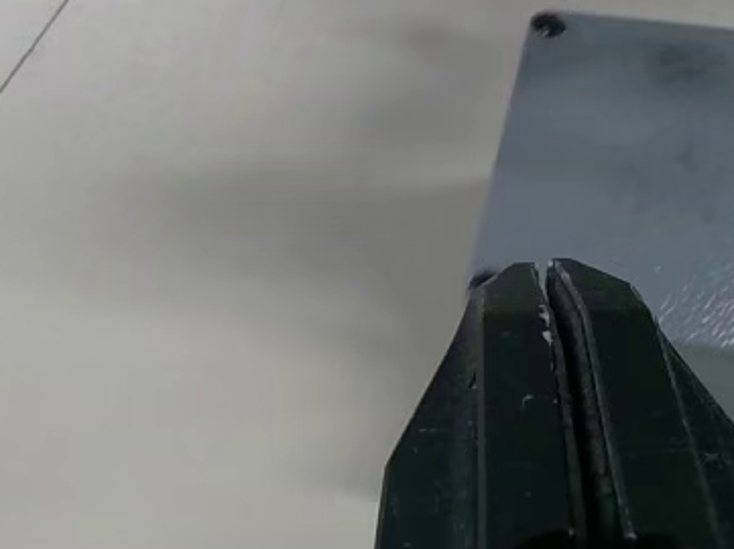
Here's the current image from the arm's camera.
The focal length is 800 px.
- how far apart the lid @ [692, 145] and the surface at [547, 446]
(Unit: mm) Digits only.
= 93
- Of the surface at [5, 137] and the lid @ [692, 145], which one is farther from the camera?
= surface at [5, 137]
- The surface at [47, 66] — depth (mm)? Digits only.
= 268
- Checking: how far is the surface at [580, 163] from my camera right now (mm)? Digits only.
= 137
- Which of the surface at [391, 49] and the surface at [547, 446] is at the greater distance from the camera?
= surface at [391, 49]
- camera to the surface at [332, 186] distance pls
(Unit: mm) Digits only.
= 221
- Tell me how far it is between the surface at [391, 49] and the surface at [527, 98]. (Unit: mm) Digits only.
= 104
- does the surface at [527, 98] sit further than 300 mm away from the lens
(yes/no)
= No
